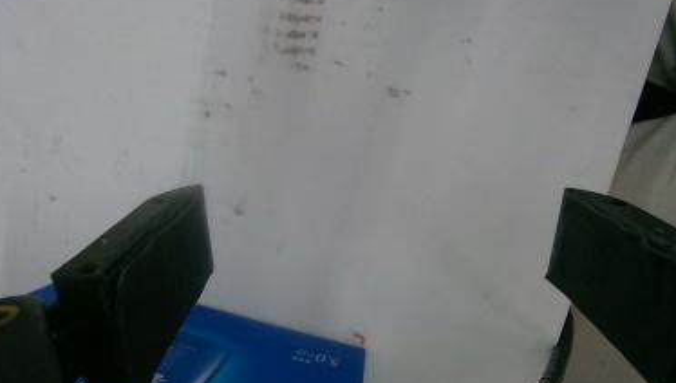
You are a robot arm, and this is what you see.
From where the picture was taken, pixel <497, 291> is about 29.2 cm away.
From where the picture was taken, pixel <376, 317> is about 30.4 cm away.
From where the picture was taken, pixel <75, 15> is about 29.1 cm away.
From where the picture was taken, pixel <199, 152> is about 29.7 cm away.
From where the picture was taken, pixel <22, 130> is about 30.9 cm away.
From where the picture was taken, pixel <418, 297> is about 29.8 cm away.
